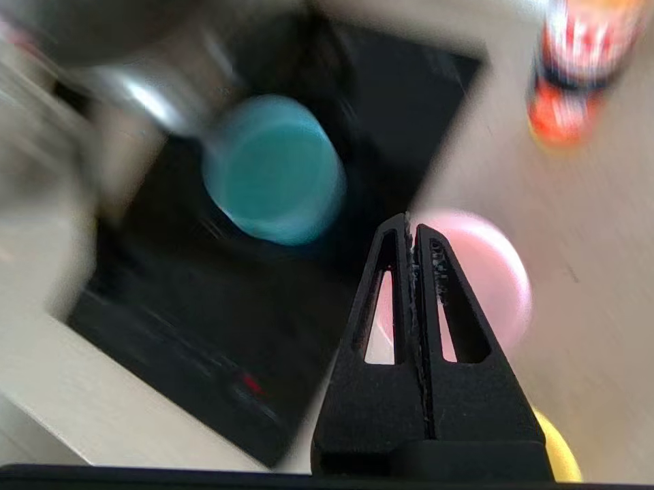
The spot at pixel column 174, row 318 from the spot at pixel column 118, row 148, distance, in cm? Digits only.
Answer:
20.2
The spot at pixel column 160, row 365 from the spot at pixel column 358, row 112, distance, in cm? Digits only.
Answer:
30.9
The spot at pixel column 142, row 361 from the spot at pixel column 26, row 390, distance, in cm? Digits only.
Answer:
14.6
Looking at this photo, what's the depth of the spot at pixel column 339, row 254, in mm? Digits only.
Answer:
404
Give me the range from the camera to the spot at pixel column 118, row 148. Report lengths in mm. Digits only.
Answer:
502
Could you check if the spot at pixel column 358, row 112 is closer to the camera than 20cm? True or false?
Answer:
False
